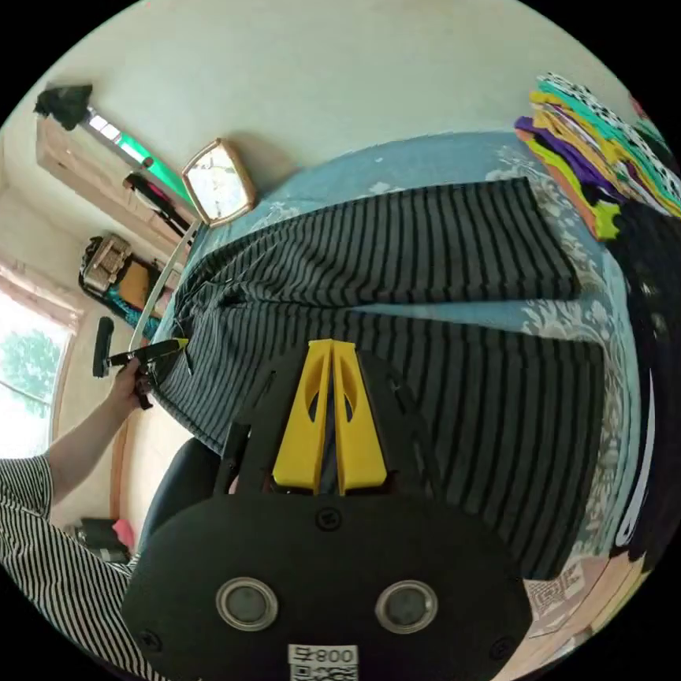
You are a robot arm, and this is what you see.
[INFO] camera-to-surface at (x=215, y=429) distance: 39 cm
[INFO] far object the surface at (x=269, y=239) vs the surface at (x=196, y=228): the surface at (x=196, y=228)
[INFO] the surface at (x=481, y=240) distance to camera: 30 cm
[INFO] the surface at (x=184, y=407) distance to camera: 46 cm
[INFO] the surface at (x=216, y=195) z-depth: 81 cm
[INFO] distance camera to the surface at (x=470, y=381): 23 cm
[INFO] point-to-point distance the surface at (x=269, y=239)–the surface at (x=196, y=228): 77 cm
